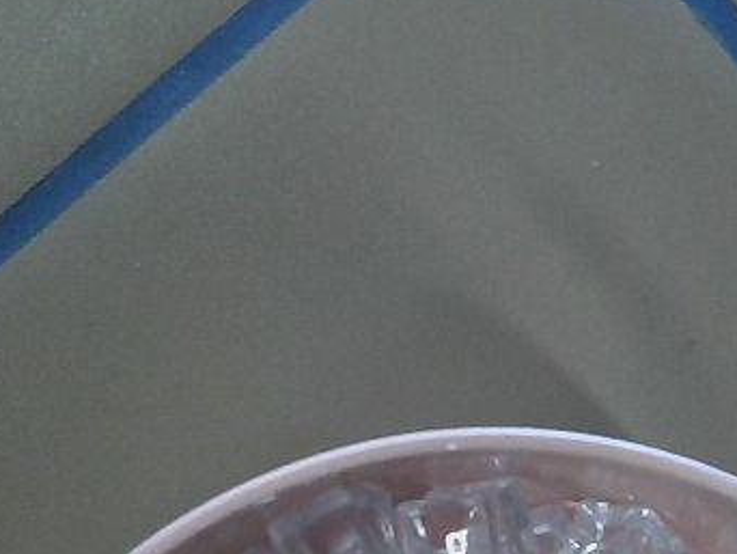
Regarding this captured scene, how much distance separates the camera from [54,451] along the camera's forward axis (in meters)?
0.258

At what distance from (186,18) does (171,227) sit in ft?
0.179

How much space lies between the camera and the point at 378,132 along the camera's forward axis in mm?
265

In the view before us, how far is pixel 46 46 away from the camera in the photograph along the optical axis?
26.4 centimetres

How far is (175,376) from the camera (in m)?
0.260

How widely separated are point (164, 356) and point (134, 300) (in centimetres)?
1.7

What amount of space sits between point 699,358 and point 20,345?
0.179 metres

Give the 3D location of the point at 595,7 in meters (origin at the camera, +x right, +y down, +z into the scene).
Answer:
(0.060, -0.071, 0.268)

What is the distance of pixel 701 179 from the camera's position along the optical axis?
26.6cm

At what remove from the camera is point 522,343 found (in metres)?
0.262

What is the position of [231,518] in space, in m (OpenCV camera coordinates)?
(-0.023, 0.041, 0.166)

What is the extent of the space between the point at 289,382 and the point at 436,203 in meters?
0.061

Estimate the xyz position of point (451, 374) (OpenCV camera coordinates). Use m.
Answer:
(0.022, 0.026, 0.261)

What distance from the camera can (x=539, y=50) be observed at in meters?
0.267

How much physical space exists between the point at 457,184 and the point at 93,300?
100 mm

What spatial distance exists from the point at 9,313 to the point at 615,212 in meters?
0.161

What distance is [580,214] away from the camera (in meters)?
0.265

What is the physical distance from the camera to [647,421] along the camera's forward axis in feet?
0.859
